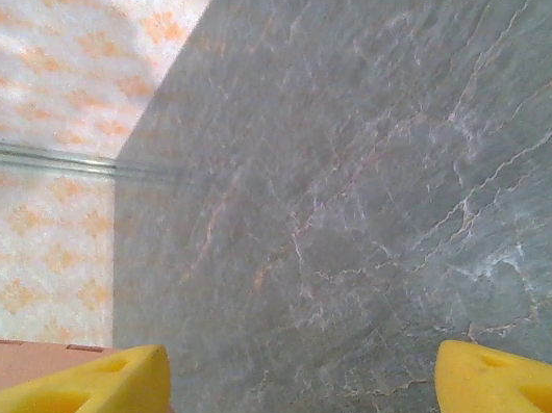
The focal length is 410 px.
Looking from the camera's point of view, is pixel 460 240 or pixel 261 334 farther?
pixel 261 334

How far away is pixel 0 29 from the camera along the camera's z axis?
0.51 metres

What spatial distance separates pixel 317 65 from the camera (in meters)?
0.30

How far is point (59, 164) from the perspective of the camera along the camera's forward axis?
0.82 meters

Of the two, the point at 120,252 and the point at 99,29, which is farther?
the point at 120,252

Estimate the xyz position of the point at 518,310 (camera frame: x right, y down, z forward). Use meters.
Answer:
(0.101, 0.044, 0.163)

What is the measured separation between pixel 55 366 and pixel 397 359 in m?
0.17

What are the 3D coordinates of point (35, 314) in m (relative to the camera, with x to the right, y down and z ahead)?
(-0.426, 0.193, 0.742)

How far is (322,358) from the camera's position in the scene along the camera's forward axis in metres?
0.27

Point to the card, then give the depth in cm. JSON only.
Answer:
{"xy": [14, 357], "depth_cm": 21.3}

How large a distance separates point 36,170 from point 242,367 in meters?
0.67

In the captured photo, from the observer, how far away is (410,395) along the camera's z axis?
0.672ft

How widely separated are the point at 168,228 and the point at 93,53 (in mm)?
260

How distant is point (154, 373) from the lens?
3.42 inches

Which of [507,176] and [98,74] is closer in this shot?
[507,176]

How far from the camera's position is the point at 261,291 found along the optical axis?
1.102ft

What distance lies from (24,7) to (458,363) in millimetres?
584

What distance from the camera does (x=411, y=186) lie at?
0.708 ft
